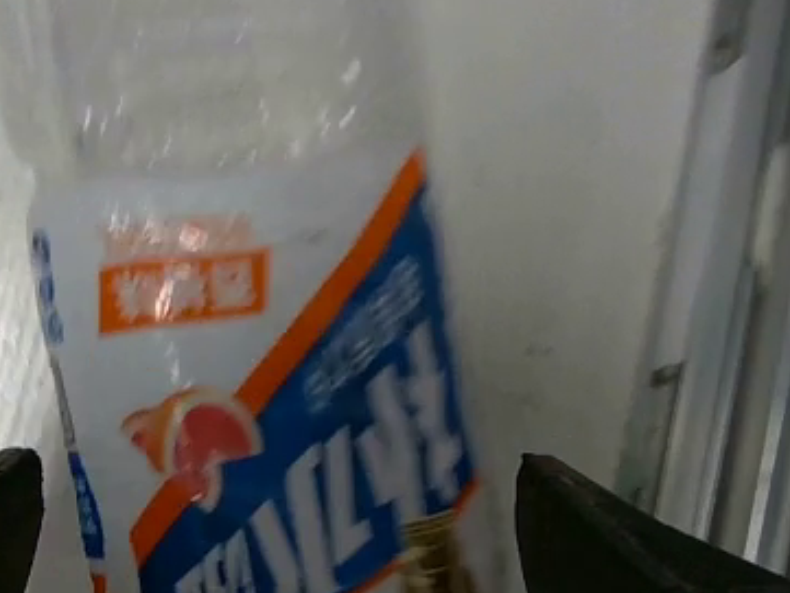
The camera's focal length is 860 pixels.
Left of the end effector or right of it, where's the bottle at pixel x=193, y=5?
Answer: left
